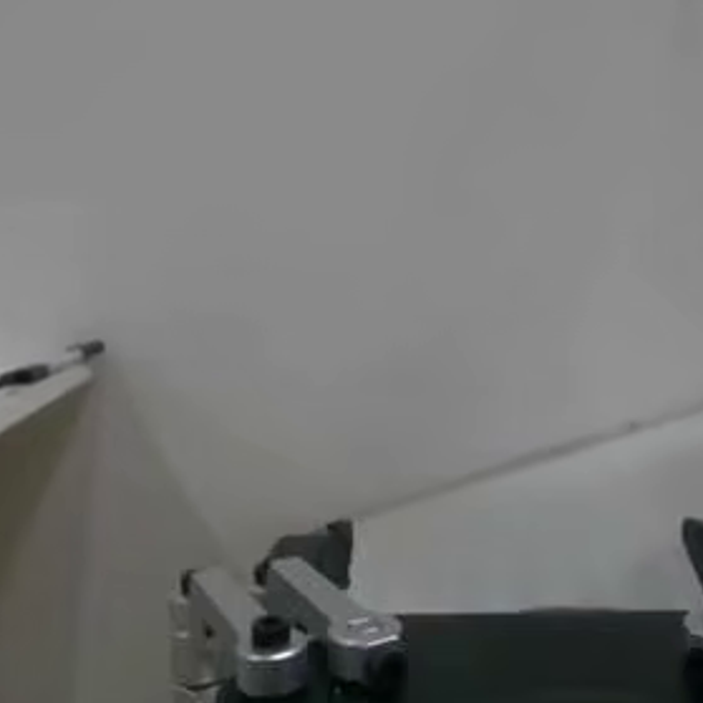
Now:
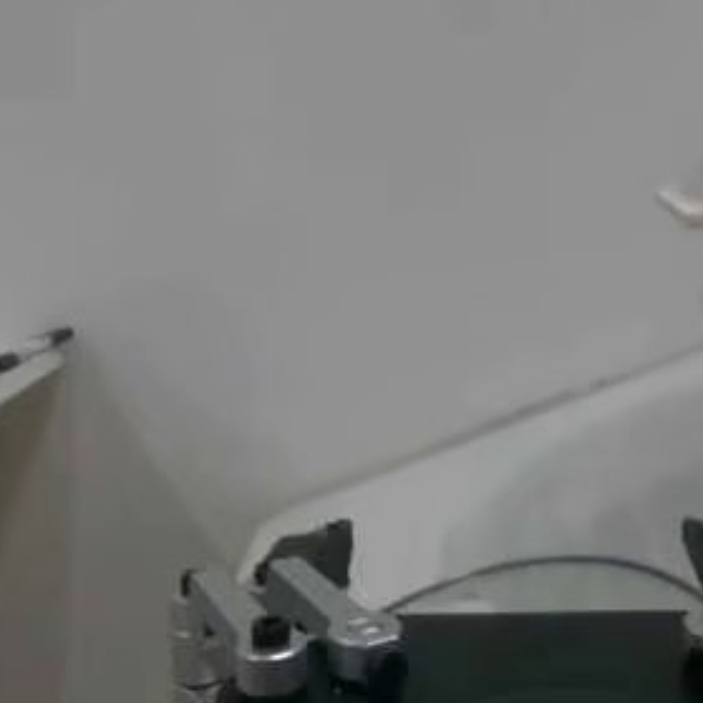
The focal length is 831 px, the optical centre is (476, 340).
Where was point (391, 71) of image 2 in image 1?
[437, 102]
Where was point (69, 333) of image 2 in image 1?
[99, 347]
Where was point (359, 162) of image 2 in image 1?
[399, 191]
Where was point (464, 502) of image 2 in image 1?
[488, 542]
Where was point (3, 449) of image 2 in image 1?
[29, 459]
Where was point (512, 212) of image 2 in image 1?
[552, 249]
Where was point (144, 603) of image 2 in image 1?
[158, 622]
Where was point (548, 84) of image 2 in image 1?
[594, 122]
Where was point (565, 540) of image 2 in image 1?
[591, 590]
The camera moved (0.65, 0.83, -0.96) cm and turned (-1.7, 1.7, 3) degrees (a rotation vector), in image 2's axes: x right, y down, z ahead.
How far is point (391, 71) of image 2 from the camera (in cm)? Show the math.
Match in image 1: (437, 102)
Lens distortion: small
With the camera's turn undone = (437, 102) rotated by (1.7, -1.7, -3) degrees = (399, 78)
Disparity in x = 399 - 391 = 8 px, too small to triangulate
Depth: about 65.3 cm
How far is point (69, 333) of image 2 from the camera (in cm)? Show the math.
Match in image 1: (99, 347)
Lens distortion: small
With the camera's turn undone = (99, 347) rotated by (1.7, -1.7, -3) degrees = (69, 343)
Disparity in y = 343 - 333 = 10 px
Pixels from centre = 343 - 340 = 3 px
Depth = (focal length * move down - pixels from centre * move ahead) / disparity = (831 * 0.83 - 3 * (-0.96)) / 10 = (689.73 - (-2.88)) / 10 = 692.61 / 10 = 69.3 cm
